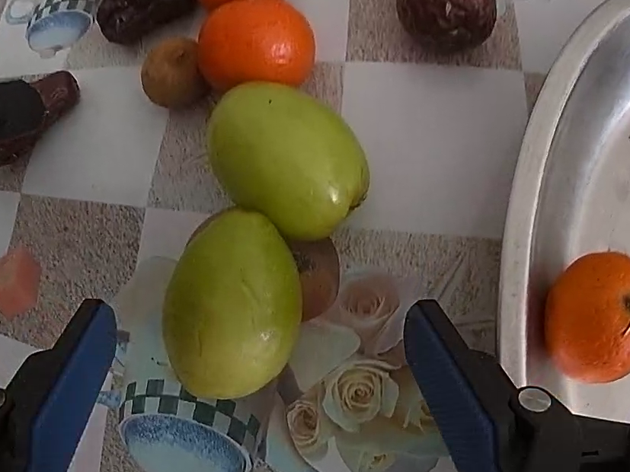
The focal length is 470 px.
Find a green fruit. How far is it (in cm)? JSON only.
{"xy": [286, 157], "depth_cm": 12.5}
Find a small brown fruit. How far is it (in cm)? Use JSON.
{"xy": [171, 81], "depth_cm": 16.3}
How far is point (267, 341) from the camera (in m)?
0.12
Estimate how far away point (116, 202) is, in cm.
17.6
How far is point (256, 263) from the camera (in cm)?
11.7
